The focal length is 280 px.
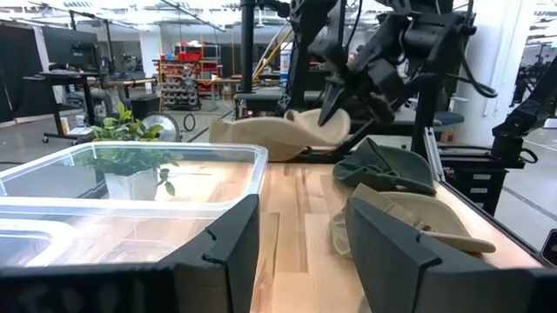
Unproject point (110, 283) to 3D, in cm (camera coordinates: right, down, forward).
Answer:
(-2.1, 1.6, 3.5)

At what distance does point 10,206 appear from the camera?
22.0cm

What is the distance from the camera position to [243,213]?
86mm

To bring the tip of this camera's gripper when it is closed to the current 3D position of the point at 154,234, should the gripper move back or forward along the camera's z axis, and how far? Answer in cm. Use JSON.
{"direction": "forward", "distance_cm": 11.2}

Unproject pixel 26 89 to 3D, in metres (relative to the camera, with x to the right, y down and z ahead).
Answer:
(-3.355, -0.926, 3.674)

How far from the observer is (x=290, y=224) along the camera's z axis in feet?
1.30

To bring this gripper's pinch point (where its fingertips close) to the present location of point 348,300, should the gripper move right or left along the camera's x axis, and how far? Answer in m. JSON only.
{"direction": "right", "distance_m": 0.057}

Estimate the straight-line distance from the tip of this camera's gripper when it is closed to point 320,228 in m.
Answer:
0.29

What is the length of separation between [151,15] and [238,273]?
5.10 metres

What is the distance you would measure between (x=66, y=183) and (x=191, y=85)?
4.16 metres

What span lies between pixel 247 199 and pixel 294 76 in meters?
0.61

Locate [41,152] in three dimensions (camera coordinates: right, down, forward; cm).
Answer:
(-249.3, -7.0, 289.6)

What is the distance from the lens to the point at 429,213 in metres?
0.41

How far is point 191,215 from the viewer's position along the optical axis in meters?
0.21

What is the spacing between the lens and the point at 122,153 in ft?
1.34

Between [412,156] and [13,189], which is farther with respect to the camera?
[412,156]

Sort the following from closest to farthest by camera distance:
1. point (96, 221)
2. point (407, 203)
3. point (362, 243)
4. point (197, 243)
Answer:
point (197, 243) → point (362, 243) → point (96, 221) → point (407, 203)

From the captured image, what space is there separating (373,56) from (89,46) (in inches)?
168.75

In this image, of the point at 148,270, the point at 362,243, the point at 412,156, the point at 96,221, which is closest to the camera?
the point at 148,270

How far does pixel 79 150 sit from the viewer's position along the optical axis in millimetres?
404

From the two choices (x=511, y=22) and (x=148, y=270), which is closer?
(x=148, y=270)

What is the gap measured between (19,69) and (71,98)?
71.5 cm

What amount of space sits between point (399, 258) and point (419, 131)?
0.73 metres

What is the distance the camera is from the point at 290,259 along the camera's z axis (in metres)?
0.33

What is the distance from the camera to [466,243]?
316 mm

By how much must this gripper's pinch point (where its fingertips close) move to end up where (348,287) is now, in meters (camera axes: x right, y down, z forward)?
(0.060, 0.114, 0.182)

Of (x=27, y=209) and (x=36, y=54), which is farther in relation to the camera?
(x=36, y=54)
